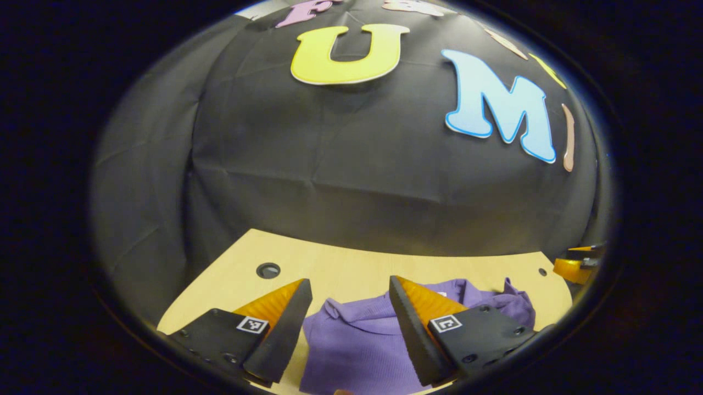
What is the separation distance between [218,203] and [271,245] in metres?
0.38

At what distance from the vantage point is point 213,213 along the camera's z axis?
634 mm

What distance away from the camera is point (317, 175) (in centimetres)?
47.3

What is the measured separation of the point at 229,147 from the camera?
49.0 cm

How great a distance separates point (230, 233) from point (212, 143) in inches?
18.38

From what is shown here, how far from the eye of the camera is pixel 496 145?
302mm

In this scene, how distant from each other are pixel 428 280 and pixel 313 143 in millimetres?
517

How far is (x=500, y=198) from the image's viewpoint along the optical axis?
1.104ft

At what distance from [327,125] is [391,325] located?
54.6 centimetres

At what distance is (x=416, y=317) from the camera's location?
2.98 inches

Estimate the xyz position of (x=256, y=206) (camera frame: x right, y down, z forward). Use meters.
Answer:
(-0.336, 0.017, 0.562)

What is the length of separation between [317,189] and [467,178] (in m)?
0.40

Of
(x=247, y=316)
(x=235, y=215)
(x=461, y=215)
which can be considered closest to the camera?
(x=247, y=316)

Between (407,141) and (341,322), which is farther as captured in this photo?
(407,141)

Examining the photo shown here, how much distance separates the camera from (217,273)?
0.32 meters

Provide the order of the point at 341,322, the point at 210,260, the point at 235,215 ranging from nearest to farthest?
1. the point at 341,322
2. the point at 235,215
3. the point at 210,260

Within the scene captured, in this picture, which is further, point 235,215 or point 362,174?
point 235,215

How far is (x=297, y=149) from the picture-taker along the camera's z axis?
460 mm

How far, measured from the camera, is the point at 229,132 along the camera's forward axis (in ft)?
1.53

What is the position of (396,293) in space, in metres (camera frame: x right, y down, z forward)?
(0.035, 0.080, 0.114)

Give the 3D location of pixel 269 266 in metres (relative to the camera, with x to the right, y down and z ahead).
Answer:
(-0.211, 0.190, 0.393)

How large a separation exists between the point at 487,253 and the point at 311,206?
61.3 cm
